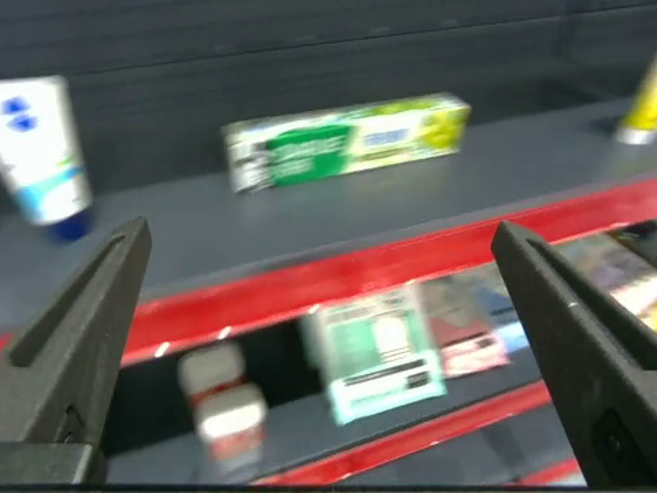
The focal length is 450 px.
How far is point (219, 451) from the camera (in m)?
0.662
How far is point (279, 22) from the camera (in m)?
0.551
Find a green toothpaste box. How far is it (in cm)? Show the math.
Pixel: (311, 145)
Endpoints: (344, 109), (354, 171)
Size in the image = √((354 − 344)² + (171 − 109)²) = 63 px
Physical size ≈ 5.9 cm
Depth = focal length × physical size / size in the image = 450 × 5.9 / 63 = 42.1 cm
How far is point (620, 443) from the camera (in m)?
0.079
